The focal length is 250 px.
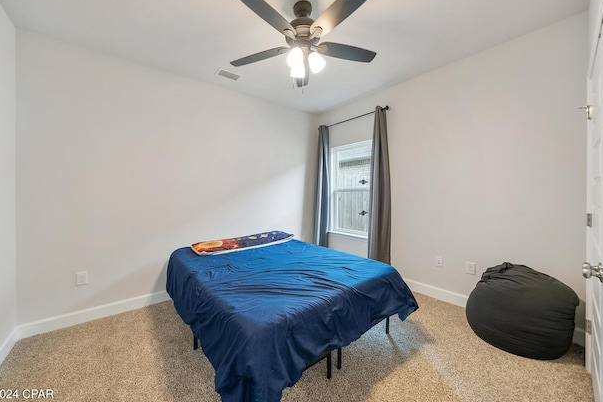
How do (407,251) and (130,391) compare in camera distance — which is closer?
(130,391)

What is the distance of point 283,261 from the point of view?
87.2 inches

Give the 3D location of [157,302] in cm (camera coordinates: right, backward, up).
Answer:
(-153, -269, -107)

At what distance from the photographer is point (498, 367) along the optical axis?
1.67m

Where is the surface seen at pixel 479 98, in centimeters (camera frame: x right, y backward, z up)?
(169, -240, 97)

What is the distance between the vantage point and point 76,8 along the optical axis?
5.92 ft

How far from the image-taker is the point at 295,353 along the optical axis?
1.26 m

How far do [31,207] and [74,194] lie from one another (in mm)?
284

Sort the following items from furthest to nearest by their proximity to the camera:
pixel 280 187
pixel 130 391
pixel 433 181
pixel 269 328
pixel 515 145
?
1. pixel 280 187
2. pixel 433 181
3. pixel 515 145
4. pixel 130 391
5. pixel 269 328

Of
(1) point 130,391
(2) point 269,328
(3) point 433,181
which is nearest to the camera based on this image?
(2) point 269,328

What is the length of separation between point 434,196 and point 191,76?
2991 millimetres

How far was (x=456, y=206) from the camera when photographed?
2578mm

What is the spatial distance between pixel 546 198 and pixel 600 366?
51.7 inches

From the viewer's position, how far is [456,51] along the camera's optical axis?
2352 mm

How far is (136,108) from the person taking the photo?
2.55m

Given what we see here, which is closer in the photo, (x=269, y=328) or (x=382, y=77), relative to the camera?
(x=269, y=328)

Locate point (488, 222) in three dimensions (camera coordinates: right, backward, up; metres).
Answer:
(1.74, -2.37, -0.20)

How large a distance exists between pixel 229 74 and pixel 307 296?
248 centimetres

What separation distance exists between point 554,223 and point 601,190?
102 centimetres

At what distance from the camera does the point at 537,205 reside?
209 cm

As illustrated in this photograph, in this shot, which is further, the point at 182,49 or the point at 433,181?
the point at 433,181

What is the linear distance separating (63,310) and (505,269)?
12.4ft

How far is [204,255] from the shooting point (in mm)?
2366
